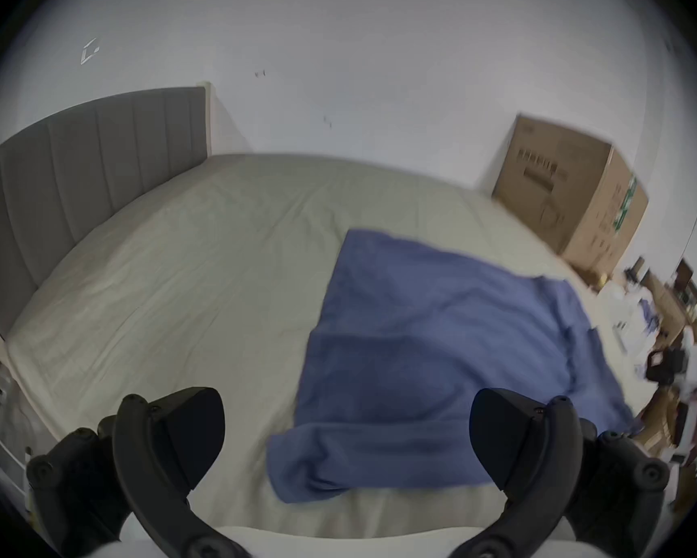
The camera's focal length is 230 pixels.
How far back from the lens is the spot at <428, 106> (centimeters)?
about 81.9 cm

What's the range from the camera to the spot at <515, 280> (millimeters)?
about 404 mm

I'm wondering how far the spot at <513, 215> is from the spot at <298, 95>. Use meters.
about 1.124 m

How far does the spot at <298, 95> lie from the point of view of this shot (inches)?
about 31.4 in

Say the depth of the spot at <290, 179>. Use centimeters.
about 66.1 cm

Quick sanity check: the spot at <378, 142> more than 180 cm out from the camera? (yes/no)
no

